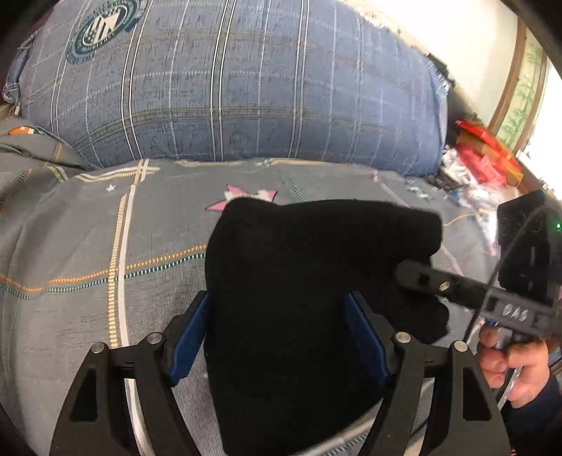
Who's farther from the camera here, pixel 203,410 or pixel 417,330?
pixel 417,330
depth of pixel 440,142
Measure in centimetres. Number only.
56.6
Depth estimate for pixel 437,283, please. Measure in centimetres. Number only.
11.6
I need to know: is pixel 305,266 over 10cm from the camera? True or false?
true
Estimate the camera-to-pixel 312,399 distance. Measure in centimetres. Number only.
9.4
